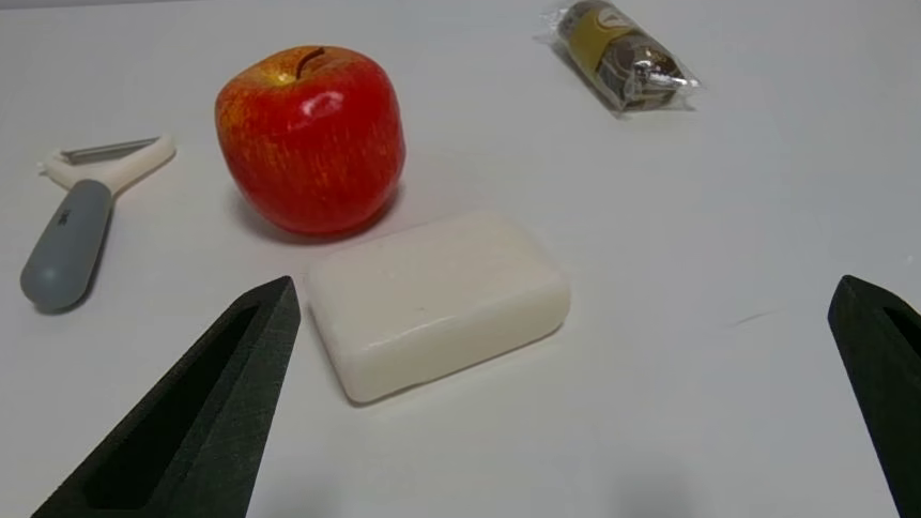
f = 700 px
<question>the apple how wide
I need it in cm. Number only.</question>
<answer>7.7</answer>
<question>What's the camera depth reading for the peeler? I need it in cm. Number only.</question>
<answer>32.7</answer>
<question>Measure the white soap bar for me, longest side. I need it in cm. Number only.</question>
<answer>9.3</answer>
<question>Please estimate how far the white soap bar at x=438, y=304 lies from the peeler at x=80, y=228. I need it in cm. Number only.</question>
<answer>19.2</answer>
